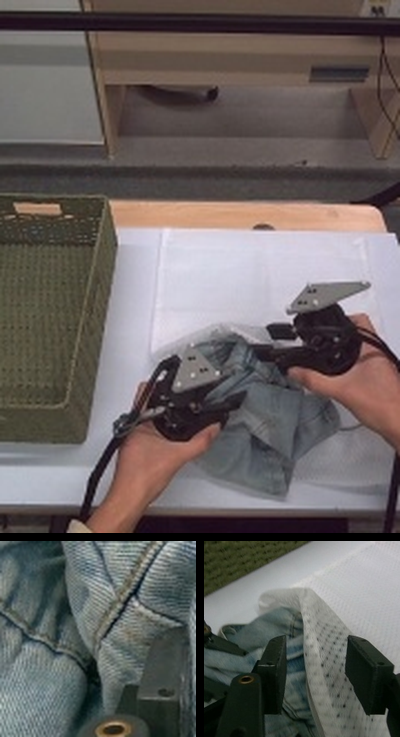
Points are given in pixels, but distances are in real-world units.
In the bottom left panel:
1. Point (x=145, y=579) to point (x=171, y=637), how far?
approx. 0.5 inches
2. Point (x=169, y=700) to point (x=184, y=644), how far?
approx. 0.7 inches
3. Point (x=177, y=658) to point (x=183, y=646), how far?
approx. 0.2 inches
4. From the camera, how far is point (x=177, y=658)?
approx. 3.2 inches
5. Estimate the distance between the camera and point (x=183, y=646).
approx. 3.4 inches
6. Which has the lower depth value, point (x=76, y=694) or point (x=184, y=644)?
point (x=184, y=644)
